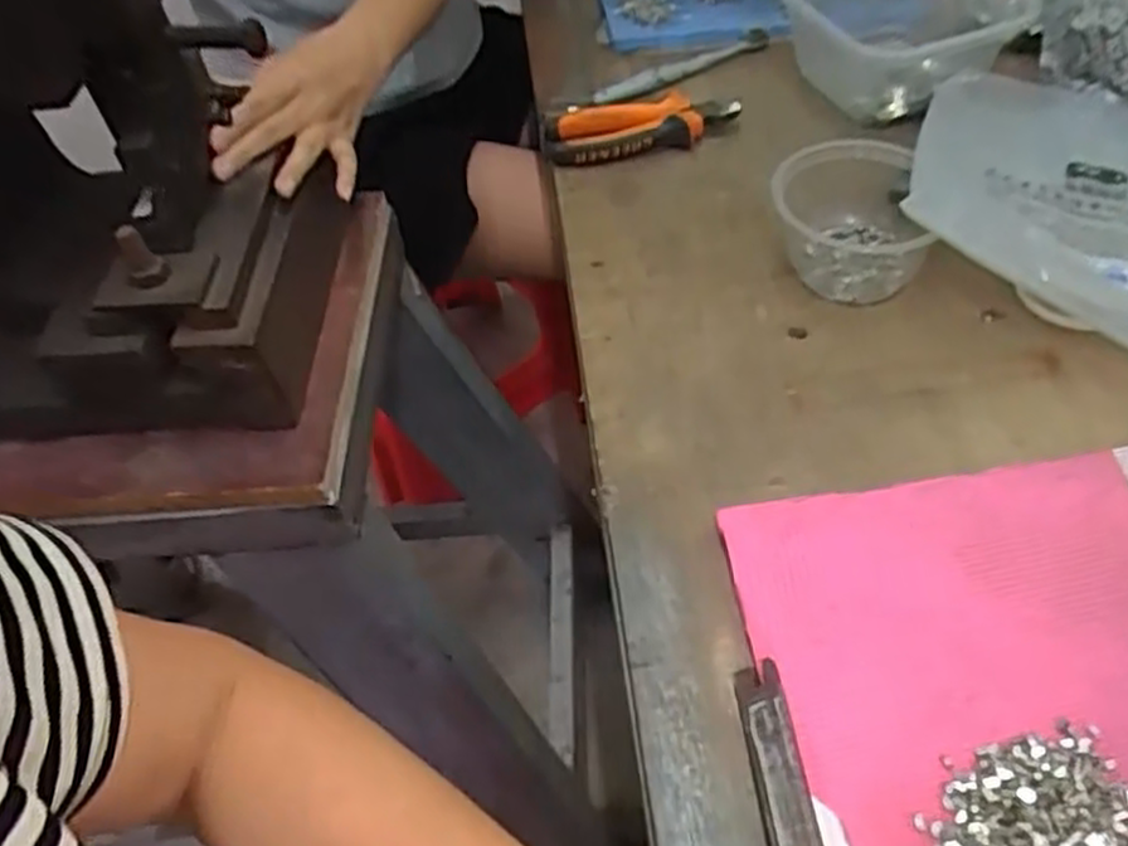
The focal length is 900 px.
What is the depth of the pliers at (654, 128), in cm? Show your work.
Edge pixels: (542, 141), (742, 110)
Actual size across the line of sight ≈ 16.1 cm
Apparent size = √((742 − 542)² + (141 − 110)²) = 202 px
Distance = focal length × actual size / apparent size = 900 × 16.1 / 202 = 71.7 cm
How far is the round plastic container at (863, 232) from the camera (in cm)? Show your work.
Edge pixels: (782, 238), (936, 238)
Actual size across the line of sight ≈ 10.2 cm
Apparent size = 936 − 782 = 154 px
Distance = focal length × actual size / apparent size = 900 × 10.2 / 154 = 59.6 cm
